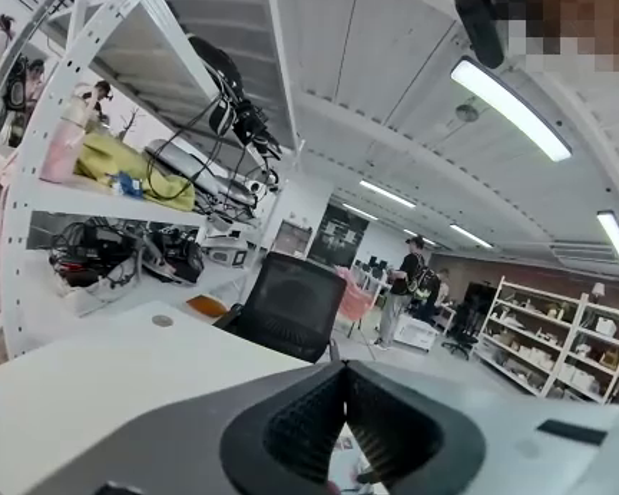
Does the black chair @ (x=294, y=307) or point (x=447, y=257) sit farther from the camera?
point (x=447, y=257)
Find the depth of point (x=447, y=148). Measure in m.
about 2.370 meters
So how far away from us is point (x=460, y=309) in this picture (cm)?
about 416.3 centimeters
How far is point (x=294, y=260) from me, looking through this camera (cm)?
about 122.1 centimeters
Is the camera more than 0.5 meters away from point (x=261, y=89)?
yes
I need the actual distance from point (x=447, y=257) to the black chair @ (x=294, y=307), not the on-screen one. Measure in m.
about 5.242 meters
